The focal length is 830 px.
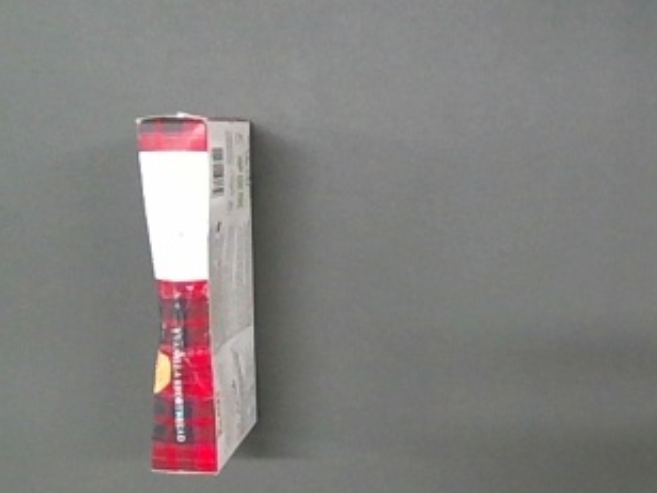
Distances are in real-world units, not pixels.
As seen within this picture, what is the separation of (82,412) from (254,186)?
199 mm

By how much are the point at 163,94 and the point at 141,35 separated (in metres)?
0.04

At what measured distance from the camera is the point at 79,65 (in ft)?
1.84

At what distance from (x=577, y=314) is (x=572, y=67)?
161 millimetres

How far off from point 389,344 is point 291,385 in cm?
7.3

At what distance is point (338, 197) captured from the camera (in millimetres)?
550

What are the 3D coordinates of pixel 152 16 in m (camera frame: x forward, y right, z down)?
(0.550, -0.108, -0.144)

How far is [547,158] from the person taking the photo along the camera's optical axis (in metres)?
0.53

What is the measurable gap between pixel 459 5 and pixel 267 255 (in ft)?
0.67

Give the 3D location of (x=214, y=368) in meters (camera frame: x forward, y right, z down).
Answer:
(0.488, -0.064, 0.071)

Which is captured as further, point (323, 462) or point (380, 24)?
point (323, 462)

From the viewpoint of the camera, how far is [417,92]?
534mm

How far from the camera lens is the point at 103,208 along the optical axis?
57.0 centimetres

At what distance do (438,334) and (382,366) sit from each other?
0.143 feet

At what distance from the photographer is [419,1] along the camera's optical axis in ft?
1.73

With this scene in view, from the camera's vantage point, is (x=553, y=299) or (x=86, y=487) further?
(x=86, y=487)

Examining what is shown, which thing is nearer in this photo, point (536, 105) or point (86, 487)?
point (536, 105)

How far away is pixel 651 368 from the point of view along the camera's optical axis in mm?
533

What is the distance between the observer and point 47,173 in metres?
0.57

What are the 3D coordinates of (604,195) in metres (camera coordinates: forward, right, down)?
(0.525, 0.181, -0.034)

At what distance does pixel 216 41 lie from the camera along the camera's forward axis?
1.795ft
